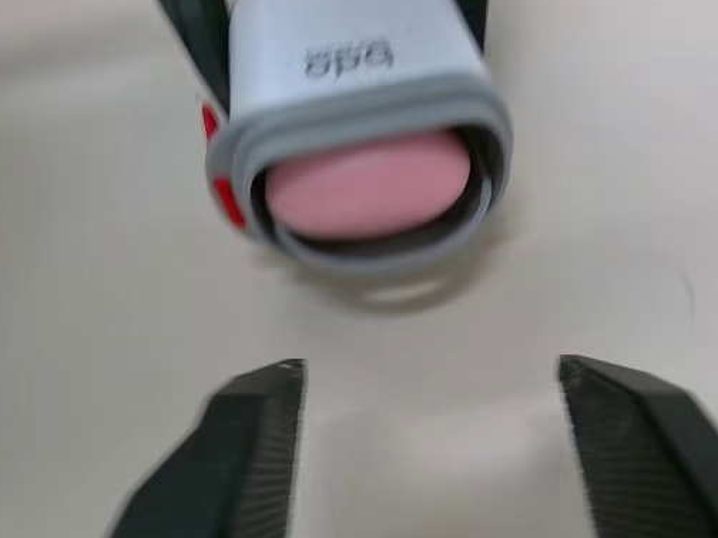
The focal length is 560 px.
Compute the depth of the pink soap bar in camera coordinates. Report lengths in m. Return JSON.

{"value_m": 0.121}

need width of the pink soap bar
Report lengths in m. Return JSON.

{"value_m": 0.021}

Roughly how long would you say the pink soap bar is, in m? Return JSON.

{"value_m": 0.045}

